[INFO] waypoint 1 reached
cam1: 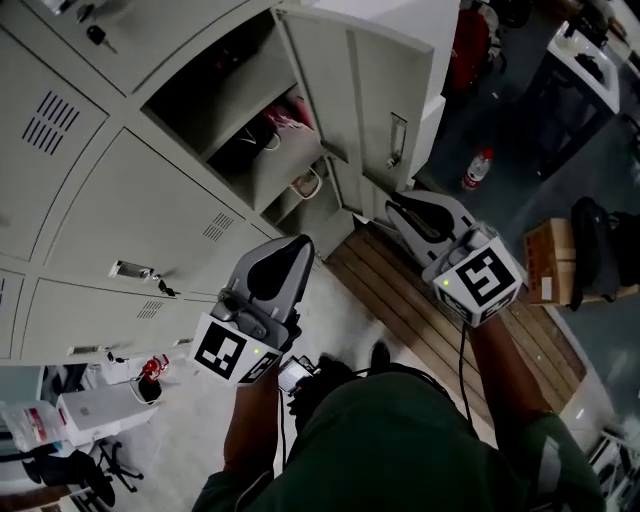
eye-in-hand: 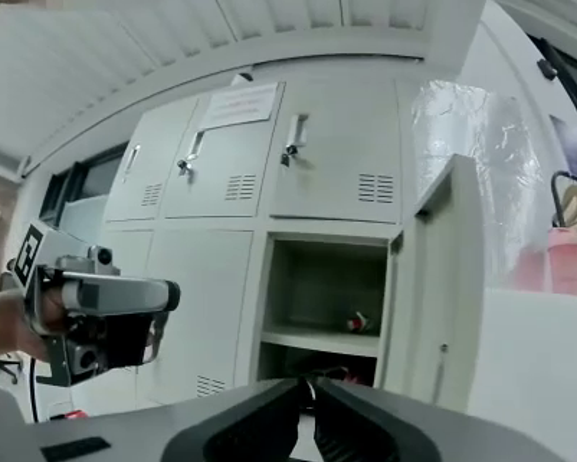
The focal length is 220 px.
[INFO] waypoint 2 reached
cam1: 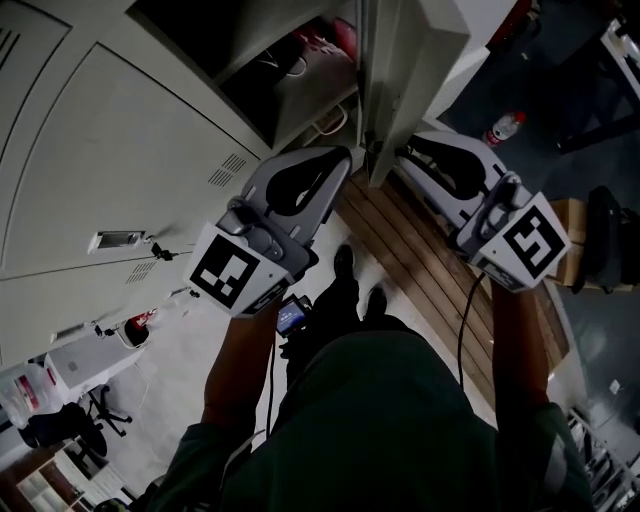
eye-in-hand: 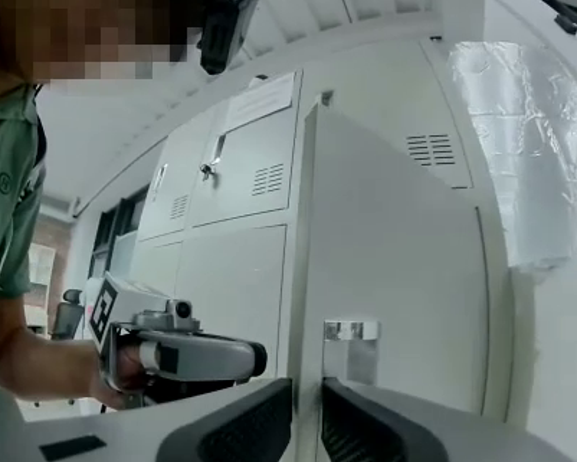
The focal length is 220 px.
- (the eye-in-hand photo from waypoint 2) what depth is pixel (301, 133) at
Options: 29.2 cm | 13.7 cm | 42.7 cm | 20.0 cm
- 42.7 cm
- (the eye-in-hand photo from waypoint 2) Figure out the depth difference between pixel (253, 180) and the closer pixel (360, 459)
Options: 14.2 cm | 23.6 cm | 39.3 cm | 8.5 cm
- 39.3 cm
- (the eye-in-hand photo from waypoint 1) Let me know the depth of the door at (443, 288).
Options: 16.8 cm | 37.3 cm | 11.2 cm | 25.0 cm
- 16.8 cm
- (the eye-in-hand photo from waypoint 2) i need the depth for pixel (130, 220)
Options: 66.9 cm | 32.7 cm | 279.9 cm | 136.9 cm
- 279.9 cm
